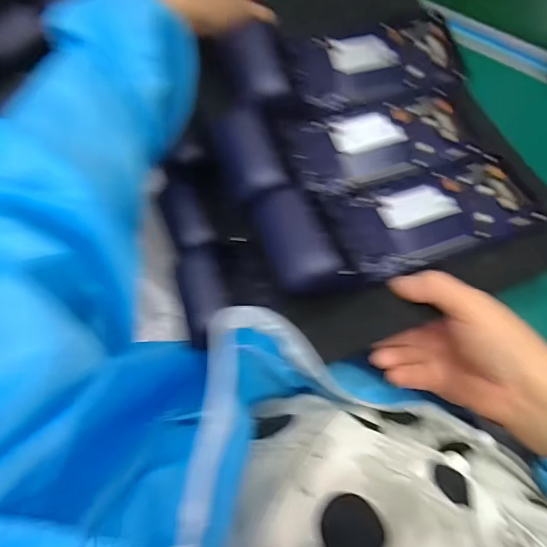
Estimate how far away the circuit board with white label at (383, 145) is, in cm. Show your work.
Endpoints: (293, 162), (462, 129)
Actual size ≈ 15.1 cm
Size in pixels = sqrt((462 - 293)^2 + (162 - 129)^2) = 172 px
Focal length ≈ 430 px
Distance = focal length * actual size / size in pixels = 430 * 15.1 / 172 = 37.8 cm
